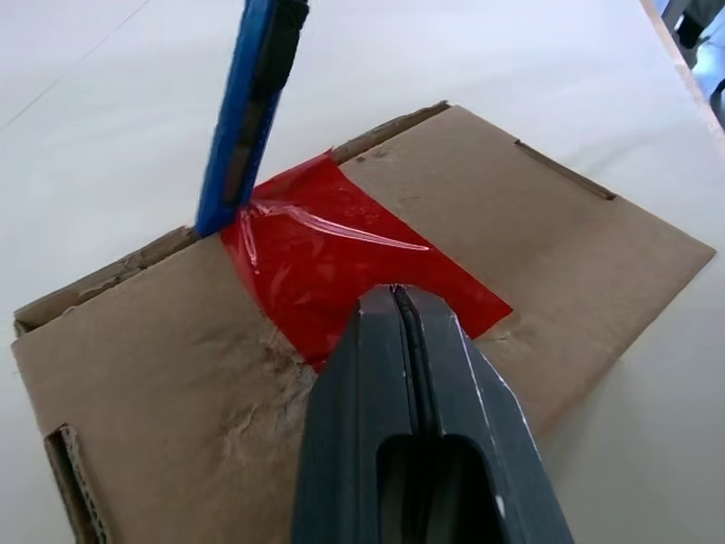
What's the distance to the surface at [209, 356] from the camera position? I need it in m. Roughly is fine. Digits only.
0.10
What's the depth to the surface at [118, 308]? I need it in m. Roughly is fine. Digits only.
0.11
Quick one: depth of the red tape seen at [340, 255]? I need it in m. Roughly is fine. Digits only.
0.12
